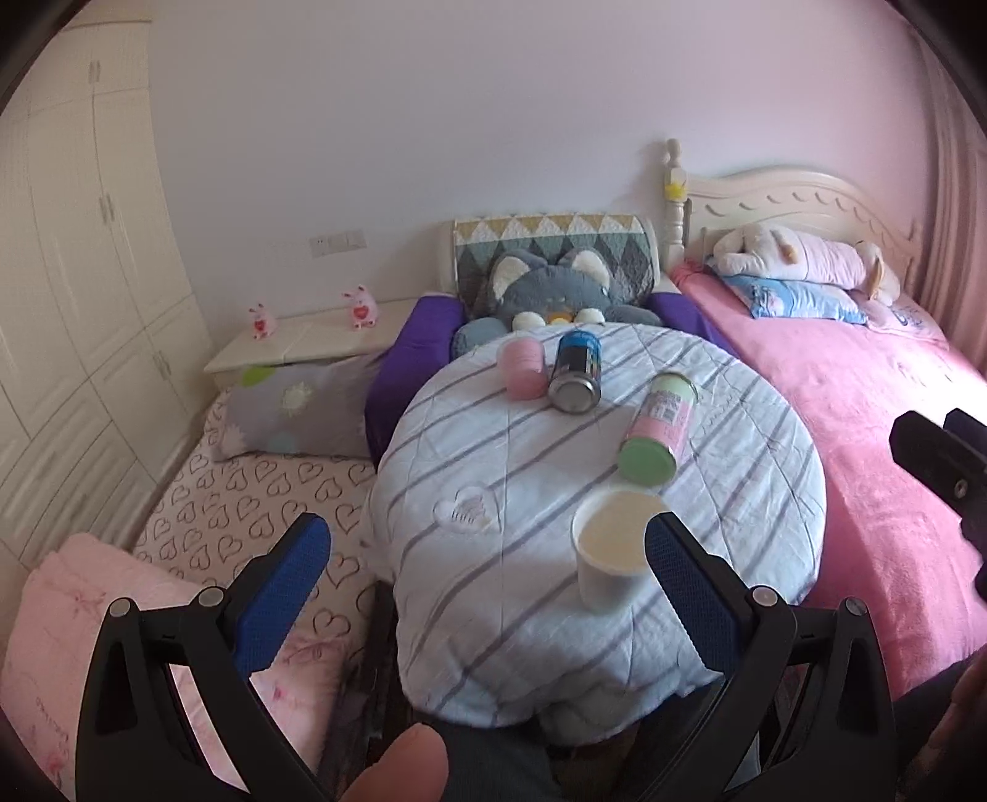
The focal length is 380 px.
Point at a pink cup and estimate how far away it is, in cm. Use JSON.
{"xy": [522, 367], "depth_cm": 47.6}
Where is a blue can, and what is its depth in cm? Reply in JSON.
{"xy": [575, 369], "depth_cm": 44.1}
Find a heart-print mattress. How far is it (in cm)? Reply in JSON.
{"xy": [260, 493], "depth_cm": 97.3}
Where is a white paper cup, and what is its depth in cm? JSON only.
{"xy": [610, 551], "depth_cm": 21.8}
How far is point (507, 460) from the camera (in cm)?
41.5
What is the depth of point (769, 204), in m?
1.017
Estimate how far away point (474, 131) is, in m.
1.077
